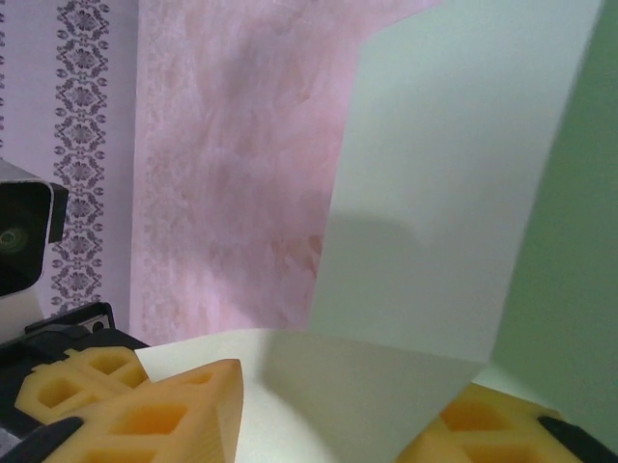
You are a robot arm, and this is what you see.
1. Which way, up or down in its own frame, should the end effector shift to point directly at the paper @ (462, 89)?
Up.
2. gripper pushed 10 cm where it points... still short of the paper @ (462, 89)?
No.
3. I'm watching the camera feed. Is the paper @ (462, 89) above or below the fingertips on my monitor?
Above.
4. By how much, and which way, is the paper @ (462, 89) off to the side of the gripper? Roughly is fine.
Right by 4 cm.
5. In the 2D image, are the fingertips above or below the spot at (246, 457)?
Above.
